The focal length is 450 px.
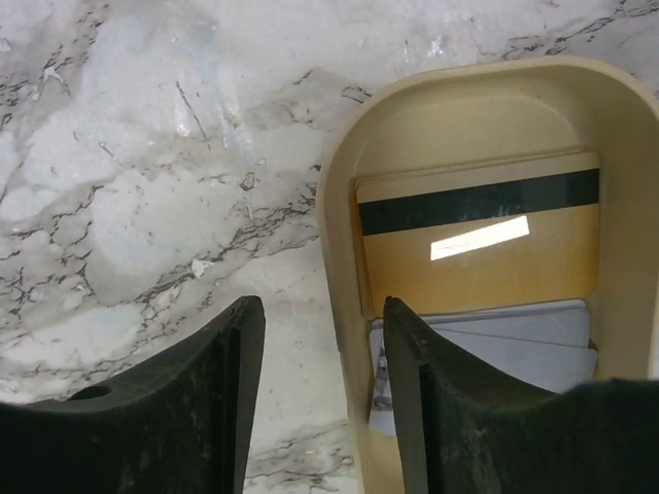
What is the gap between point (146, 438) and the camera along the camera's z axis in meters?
0.061

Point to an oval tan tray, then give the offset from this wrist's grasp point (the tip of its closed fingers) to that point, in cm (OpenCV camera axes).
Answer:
(336, 237), offset (0.5, -2.4, 2.6)

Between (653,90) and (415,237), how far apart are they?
97 millimetres

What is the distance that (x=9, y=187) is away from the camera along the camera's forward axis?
7.29 inches

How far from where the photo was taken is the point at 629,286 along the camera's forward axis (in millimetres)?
158

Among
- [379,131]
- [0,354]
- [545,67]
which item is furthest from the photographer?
[0,354]

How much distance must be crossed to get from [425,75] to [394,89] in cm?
1.1

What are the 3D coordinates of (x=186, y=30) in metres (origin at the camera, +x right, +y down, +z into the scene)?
(-0.051, -0.077, 0.160)

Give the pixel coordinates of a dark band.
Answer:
[480,202]

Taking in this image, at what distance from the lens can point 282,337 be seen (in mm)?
198

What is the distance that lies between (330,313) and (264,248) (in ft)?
0.130

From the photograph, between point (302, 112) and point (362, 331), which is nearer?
point (302, 112)

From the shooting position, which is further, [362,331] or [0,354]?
[0,354]

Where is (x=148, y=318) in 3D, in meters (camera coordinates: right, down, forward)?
(-0.081, 0.032, 0.200)

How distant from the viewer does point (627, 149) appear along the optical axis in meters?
0.146

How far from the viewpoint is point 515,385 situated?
0.076m

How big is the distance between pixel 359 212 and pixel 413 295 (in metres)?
0.040

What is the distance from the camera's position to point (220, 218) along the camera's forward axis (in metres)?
0.182

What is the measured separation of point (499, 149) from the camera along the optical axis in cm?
16.0
